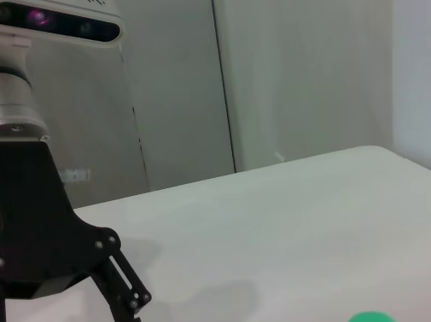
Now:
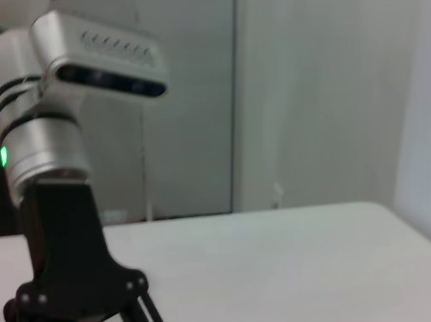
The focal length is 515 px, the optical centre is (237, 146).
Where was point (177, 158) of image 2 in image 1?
[174, 139]
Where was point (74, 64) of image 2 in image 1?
[8, 1]
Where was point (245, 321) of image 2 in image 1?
[249, 273]
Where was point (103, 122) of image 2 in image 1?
[94, 113]
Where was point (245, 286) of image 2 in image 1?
[246, 240]
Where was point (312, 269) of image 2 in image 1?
[315, 215]
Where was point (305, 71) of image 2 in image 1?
[289, 28]
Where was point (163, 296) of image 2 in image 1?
[161, 260]
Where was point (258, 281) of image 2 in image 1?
[259, 234]
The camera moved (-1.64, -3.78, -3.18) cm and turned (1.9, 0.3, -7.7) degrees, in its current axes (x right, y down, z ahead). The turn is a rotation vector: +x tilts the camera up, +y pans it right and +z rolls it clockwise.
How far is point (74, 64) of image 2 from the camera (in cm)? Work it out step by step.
Same point in image 1: (8, 1)
Lens distortion: small
With the camera's turn undone = (8, 1) rotated by (-1.9, -0.3, 7.7) degrees = (27, -10)
Shift in y = -10 − 64 = -74 px
Pixels from centre = -10 − 146 = -156 px
Depth = (focal length × move down − pixels from centre × move ahead) / shift = (515 × (-3.78) − (-156) × (-3.18)) / (-74) = (-1946.7 − 496.08) / (-74) = -2442.78 / (-74) = 33.0 cm
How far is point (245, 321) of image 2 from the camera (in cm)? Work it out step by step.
Same point in image 1: (249, 273)
Lens distortion: small
With the camera's turn undone = (249, 273) rotated by (-1.9, -0.3, 7.7) degrees = (228, 292)
Shift in y = 292 − 321 = -29 px
Pixels from centre = 292 − 146 = 146 px
Depth = (focal length × move down − pixels from centre × move ahead) / shift = (515 × (-3.78) − 146 × (-3.18)) / (-29) = (-1946.7 − (-464.28)) / (-29) = -1482.42 / (-29) = 51.1 cm
